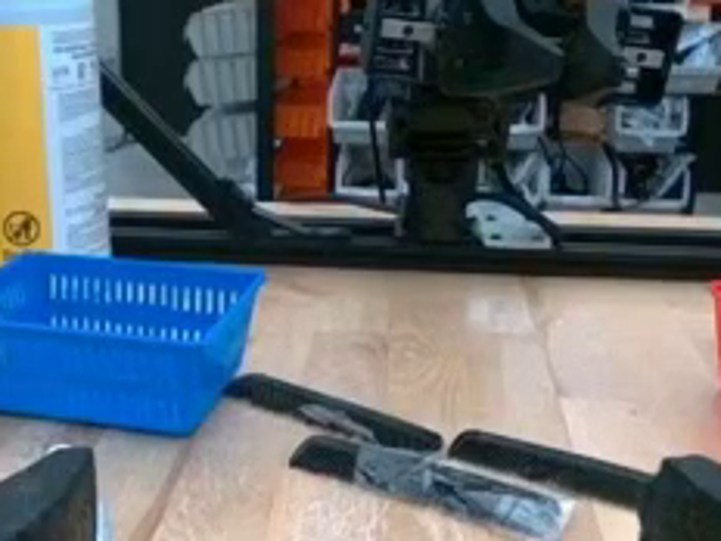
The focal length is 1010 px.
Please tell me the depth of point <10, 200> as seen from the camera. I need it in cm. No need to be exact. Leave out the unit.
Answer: 63
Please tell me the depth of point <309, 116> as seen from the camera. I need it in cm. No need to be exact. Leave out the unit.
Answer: 275
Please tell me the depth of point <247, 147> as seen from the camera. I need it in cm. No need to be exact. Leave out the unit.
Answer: 291
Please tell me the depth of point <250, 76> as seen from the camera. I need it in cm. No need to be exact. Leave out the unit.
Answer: 285
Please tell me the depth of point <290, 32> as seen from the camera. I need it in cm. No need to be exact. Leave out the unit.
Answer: 272
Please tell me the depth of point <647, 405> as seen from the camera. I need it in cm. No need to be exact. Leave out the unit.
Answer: 56
